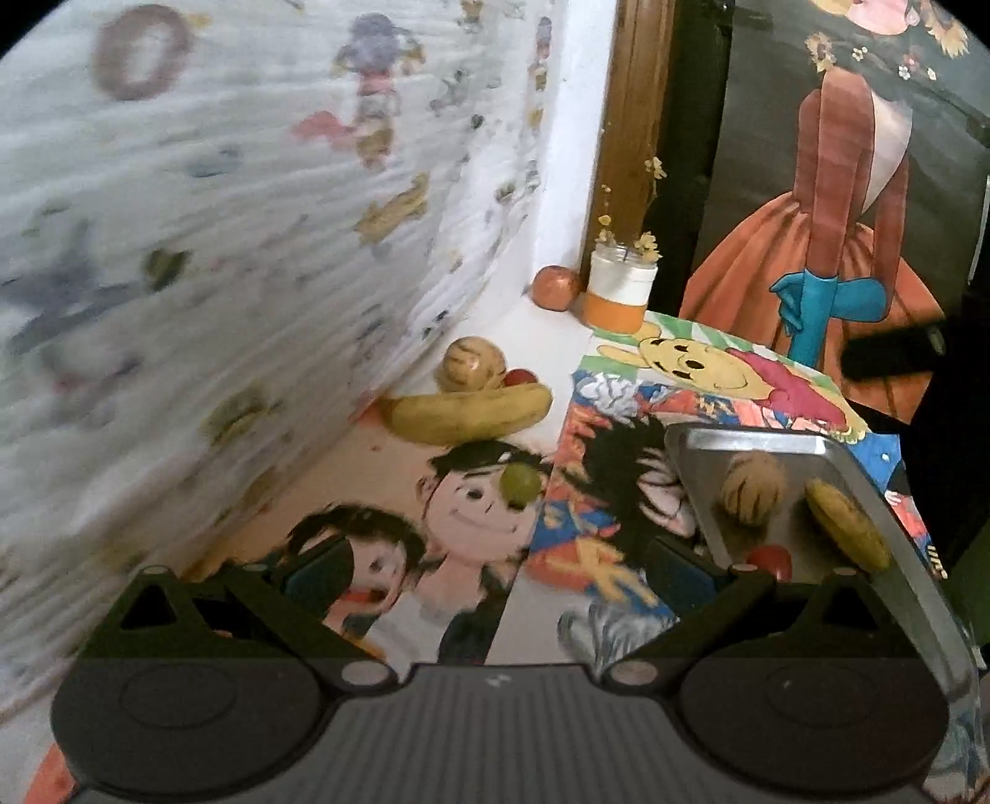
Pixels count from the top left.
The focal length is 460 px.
If this photo were converted to a disparity image with closer points shown lighter, which would be darker, the yellow banana or the orange-red fruit at column 555, row 288? Answer in JSON. -> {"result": "the orange-red fruit"}
Someone ordered these by distance from the lens, farthest first: the orange-red fruit at column 555, row 288, then the yellow banana. Is that correct or wrong? Answer in JSON. -> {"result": "correct"}
